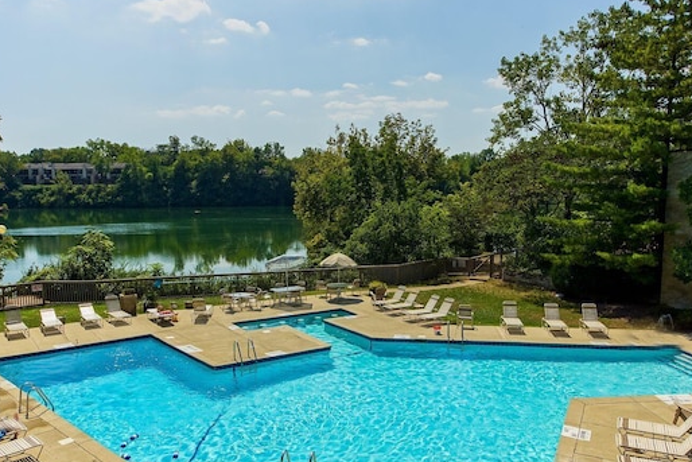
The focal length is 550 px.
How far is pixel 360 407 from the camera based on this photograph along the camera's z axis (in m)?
11.2

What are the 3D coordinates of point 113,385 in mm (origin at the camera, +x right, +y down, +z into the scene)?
(-5322, 3550, 12449)

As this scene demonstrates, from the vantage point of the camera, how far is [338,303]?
778 inches

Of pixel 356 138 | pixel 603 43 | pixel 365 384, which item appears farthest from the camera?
pixel 356 138

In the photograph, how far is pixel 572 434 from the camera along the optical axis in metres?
8.97

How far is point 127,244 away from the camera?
49.7m

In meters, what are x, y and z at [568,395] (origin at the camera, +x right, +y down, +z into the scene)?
(4.84, 3.58, 11.92)

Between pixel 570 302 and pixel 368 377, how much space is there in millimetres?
10606

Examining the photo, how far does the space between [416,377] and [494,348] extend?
302cm

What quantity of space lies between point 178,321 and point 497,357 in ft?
31.2

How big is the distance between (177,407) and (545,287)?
16.8m

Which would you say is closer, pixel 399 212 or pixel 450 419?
pixel 450 419

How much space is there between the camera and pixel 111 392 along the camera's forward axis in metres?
12.0

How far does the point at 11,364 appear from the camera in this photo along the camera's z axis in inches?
521

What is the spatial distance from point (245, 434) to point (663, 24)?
17857mm

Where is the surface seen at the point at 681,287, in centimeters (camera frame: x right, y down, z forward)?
(1083, 183, 1784)

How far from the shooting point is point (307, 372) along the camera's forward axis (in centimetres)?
1338

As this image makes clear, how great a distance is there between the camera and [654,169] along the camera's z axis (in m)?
18.2

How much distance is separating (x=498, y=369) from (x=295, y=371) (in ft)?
16.5

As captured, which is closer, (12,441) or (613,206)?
(12,441)

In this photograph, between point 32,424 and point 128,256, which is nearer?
point 32,424

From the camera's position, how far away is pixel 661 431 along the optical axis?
339 inches

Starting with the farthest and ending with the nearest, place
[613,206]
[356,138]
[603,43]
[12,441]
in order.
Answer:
[356,138], [603,43], [613,206], [12,441]
